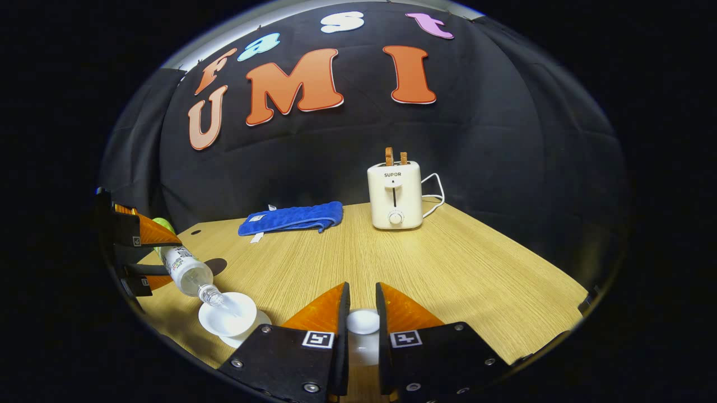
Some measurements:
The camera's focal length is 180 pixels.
Measured from the camera, the dark round coaster at 215,264 is 32.4 cm away.
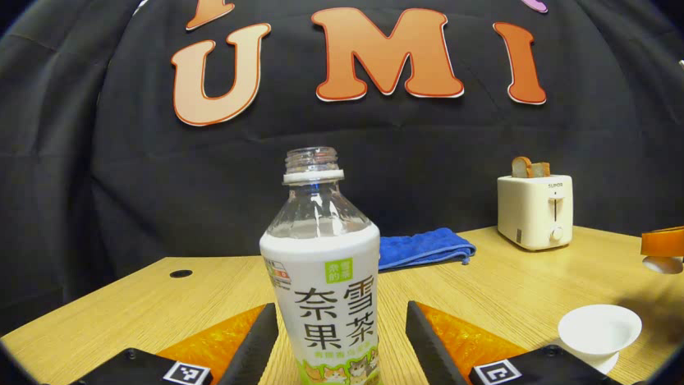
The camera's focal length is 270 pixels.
Measured from the camera, the point at 378,108 is 56.8 cm away.
